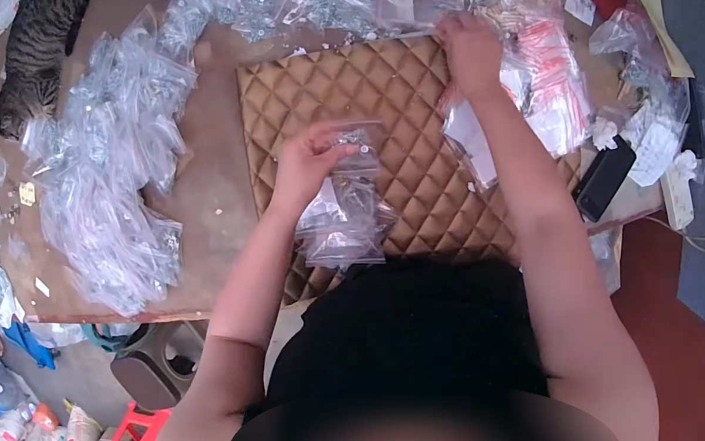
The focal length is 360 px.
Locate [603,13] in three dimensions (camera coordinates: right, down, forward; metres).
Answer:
(0.460, -0.355, 0.459)

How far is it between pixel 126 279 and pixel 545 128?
824mm

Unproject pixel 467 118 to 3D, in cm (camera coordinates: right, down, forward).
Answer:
(18.3, -15.7, 53.8)

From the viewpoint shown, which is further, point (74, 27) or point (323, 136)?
point (74, 27)

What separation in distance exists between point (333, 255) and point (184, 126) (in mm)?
360

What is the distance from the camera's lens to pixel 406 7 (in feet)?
1.594

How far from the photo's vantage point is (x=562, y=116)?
51.1 cm

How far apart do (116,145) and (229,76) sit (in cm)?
25.7

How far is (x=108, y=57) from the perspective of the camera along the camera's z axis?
533 millimetres

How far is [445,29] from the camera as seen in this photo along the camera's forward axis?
0.454 meters

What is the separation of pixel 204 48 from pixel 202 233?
0.346 metres

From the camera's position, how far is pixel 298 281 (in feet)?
2.072

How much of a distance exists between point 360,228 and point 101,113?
1.755 feet

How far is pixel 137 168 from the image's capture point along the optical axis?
0.545 m

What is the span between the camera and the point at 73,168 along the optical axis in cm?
61.2

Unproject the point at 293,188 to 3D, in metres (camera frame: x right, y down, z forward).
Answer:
(-0.069, -0.037, 0.422)

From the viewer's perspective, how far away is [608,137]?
51.0 centimetres

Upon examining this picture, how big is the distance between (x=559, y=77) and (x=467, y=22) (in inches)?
7.49

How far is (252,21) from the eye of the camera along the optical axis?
1.705 ft
